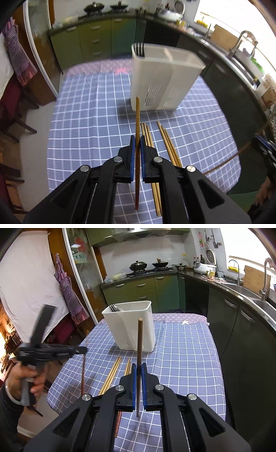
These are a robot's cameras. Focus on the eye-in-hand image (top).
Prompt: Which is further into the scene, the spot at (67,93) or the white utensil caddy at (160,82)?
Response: the spot at (67,93)

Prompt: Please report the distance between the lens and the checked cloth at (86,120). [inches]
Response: around 10.0 inches

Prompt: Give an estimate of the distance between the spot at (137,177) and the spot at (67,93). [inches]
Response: around 12.9 inches

